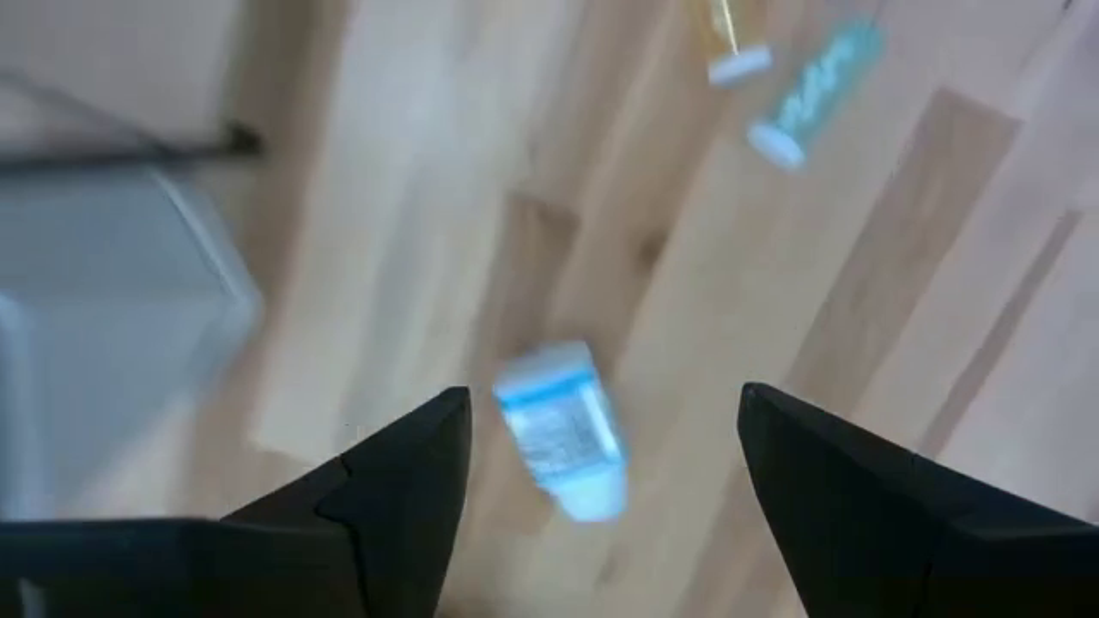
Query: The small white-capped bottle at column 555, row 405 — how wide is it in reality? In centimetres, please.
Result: ~4.8 centimetres
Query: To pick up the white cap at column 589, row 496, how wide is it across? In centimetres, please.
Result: ~3.3 centimetres
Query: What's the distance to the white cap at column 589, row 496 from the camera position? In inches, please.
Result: ~11.0 inches
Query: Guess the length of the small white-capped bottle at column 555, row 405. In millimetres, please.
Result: ~93 millimetres
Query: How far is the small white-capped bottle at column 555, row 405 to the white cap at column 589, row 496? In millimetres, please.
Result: ~54 millimetres
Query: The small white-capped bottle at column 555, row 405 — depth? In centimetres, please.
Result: ~26.4 centimetres
